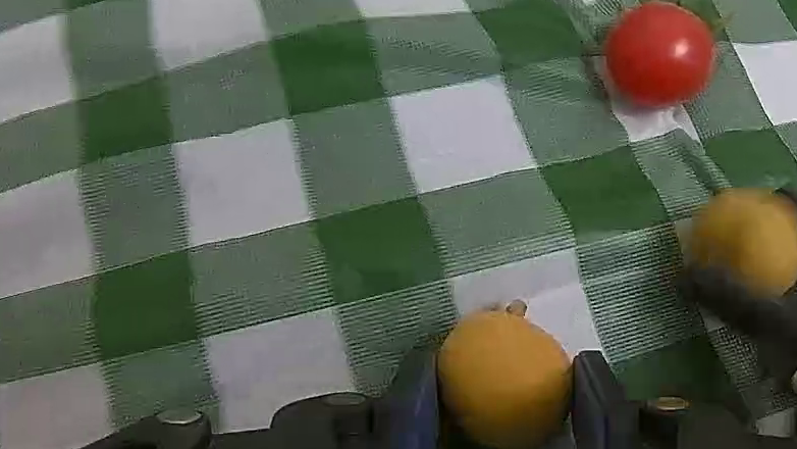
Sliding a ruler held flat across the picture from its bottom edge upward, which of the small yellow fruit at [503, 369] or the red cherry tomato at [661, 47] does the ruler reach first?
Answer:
The small yellow fruit.
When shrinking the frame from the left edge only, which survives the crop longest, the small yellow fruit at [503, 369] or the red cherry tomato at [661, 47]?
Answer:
The red cherry tomato.
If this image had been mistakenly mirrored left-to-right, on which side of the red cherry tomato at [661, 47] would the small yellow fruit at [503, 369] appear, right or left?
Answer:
Right.
